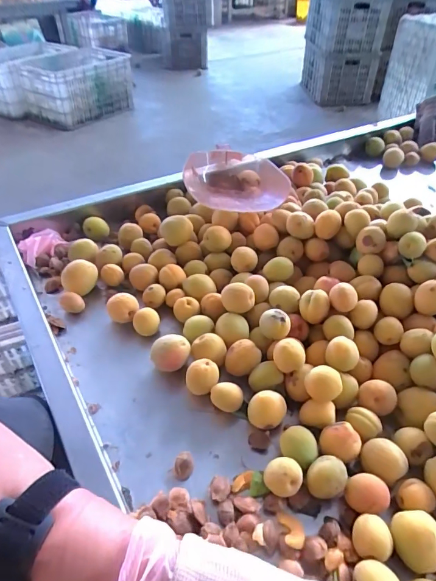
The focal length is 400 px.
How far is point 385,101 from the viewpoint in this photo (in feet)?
6.85

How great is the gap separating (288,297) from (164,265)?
18.5 cm

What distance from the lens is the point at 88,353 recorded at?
1.603 feet

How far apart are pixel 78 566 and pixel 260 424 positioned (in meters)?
0.22

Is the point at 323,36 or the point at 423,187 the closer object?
the point at 423,187

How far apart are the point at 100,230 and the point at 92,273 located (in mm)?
118

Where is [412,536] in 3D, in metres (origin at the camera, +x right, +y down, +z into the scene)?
(0.154, 0.194, 0.317)

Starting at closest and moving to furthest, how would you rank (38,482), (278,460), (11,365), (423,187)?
1. (38,482)
2. (278,460)
3. (11,365)
4. (423,187)

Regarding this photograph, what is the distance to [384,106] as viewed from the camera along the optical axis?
2.06 meters

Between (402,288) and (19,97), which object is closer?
(402,288)

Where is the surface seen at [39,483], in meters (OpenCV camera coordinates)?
(-0.114, 0.124, 0.257)

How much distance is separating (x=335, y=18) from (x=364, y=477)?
2.48 m

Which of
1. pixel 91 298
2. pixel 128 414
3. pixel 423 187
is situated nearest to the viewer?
pixel 128 414

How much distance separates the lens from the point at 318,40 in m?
2.26

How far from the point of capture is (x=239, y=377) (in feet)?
1.47

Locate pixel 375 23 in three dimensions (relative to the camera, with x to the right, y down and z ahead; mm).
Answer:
(877, -1488, 2237)

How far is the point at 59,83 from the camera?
6.812ft

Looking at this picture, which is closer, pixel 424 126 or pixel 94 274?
pixel 94 274

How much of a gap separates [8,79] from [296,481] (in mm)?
2637

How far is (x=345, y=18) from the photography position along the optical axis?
2.09 meters

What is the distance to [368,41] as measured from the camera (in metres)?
2.25

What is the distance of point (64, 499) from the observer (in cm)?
25.3

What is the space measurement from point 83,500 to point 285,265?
36.5cm
